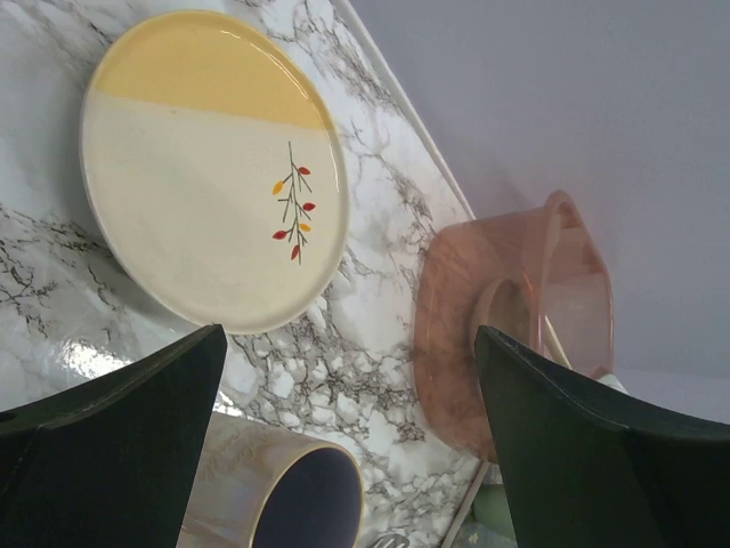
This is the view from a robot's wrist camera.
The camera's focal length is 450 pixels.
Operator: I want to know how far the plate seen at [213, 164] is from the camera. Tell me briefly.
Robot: I'd estimate 11.2 inches.
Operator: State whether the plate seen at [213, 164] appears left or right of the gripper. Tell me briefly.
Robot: Confirmed: left.
